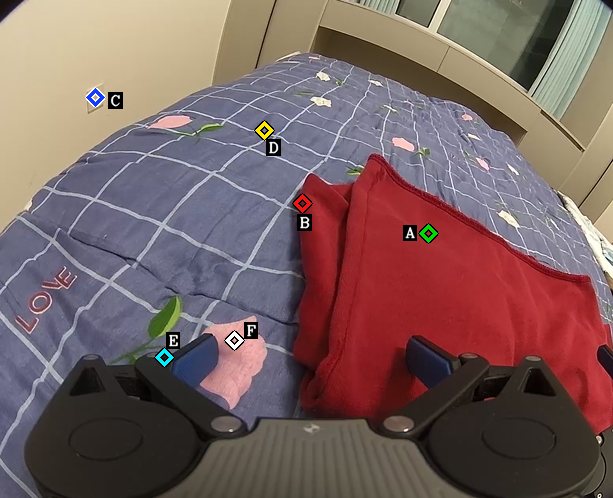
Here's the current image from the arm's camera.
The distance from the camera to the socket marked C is 30.7 in.
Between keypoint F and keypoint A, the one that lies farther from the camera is keypoint A.
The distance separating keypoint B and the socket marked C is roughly 43.5 in.
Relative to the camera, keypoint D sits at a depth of 13.2 in.
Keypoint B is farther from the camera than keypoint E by 5.3 in.
